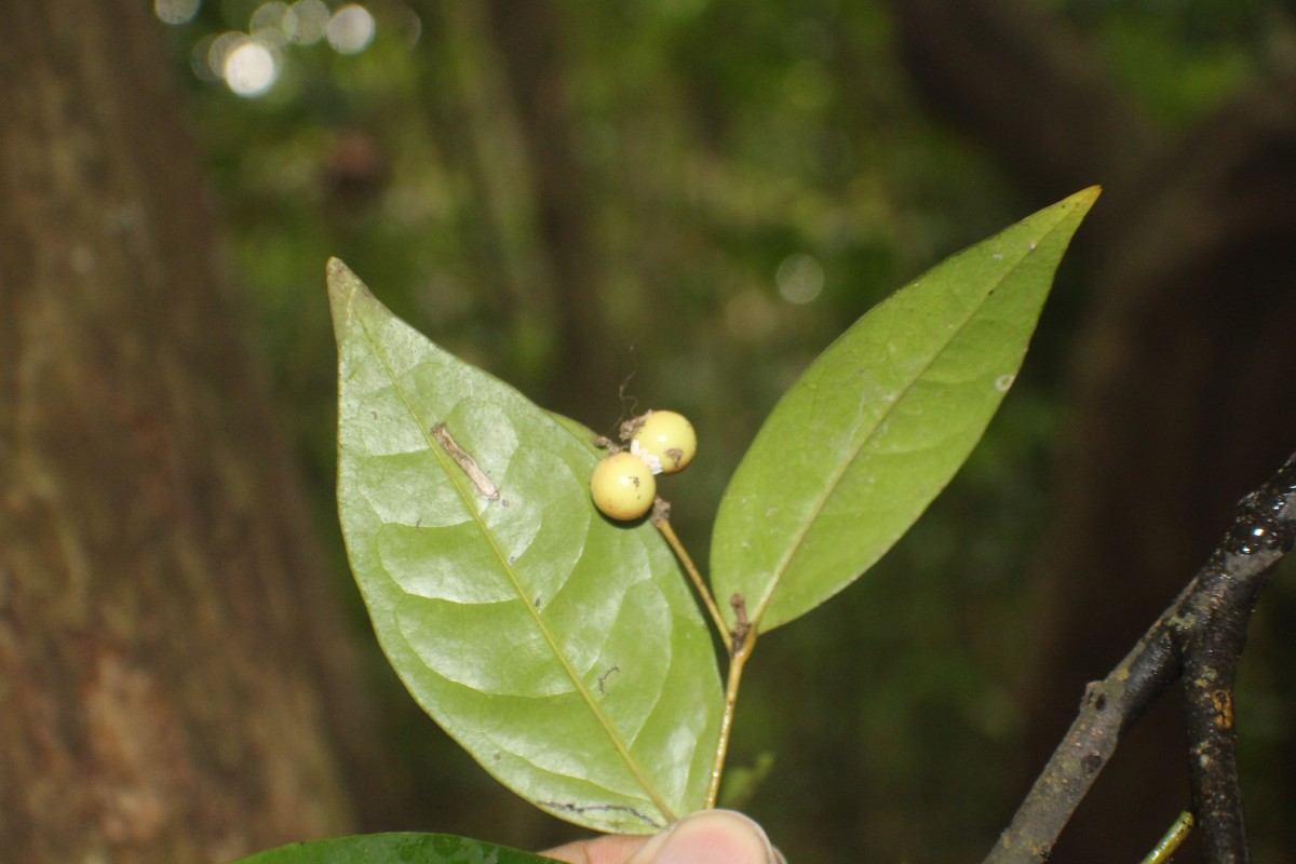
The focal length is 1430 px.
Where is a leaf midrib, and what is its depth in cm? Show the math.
Position in the image: (514, 577)
Edges: (348, 297), (670, 822)
Size in the image = √((670 - 348)² + (822 - 297)²) = 616 px
True size ≈ 8.4 cm
Depth = focal length × true size / size in the image = 1430 × 8.4 / 616 = 19.5 cm
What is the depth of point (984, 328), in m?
0.188
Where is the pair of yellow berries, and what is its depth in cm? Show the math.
Position in the image: (643, 463)
Edges: (602, 511), (683, 416)
Size in the image = √((683 - 602)² + (511 - 416)²) = 125 px
True size ≈ 1.7 cm
Depth = focal length × true size / size in the image = 1430 × 1.7 / 125 = 19.4 cm
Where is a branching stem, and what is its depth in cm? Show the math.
Position in the image: (730, 690)
Edges: (709, 807), (740, 595)
Size in the image = √((740 - 709)² + (807 - 595)²) = 214 px
True size ≈ 2.9 cm
Depth = focal length × true size / size in the image = 1430 × 2.9 / 214 = 19.4 cm
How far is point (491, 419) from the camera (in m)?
0.190
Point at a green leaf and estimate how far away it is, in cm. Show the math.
Position in the image: (514, 582)
Edges: (328, 271), (670, 819)
Size in the image = √((670 - 328)² + (819 - 271)²) = 646 px
True size ≈ 8.7 cm
Depth = focal length × true size / size in the image = 1430 × 8.7 / 646 = 19.3 cm
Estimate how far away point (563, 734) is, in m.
0.194
